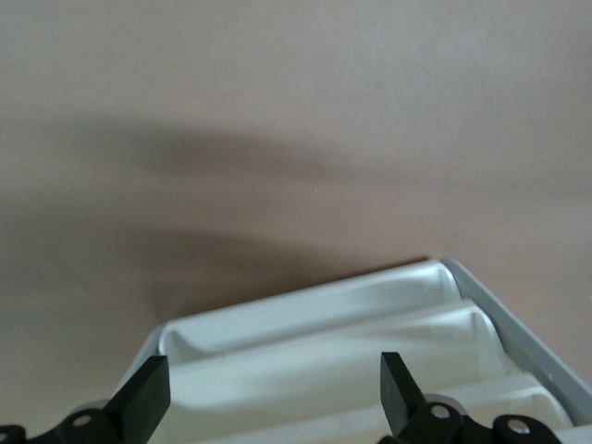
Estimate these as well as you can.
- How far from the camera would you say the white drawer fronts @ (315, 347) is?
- around 25.0 cm
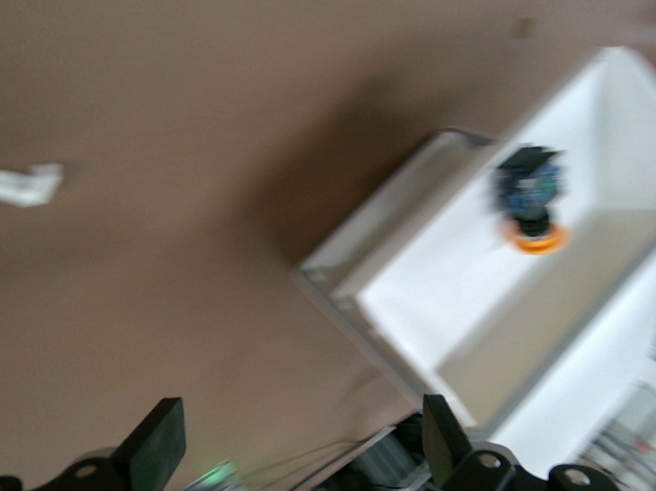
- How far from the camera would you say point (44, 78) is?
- around 28.3 cm
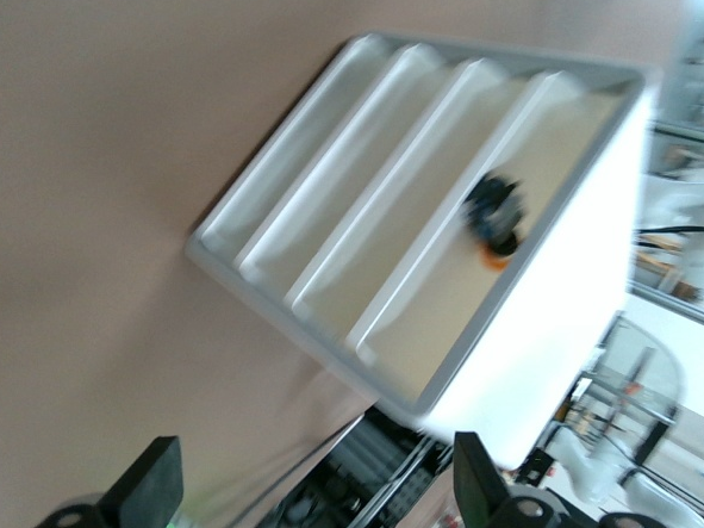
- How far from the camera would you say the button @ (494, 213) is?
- around 33.4 cm
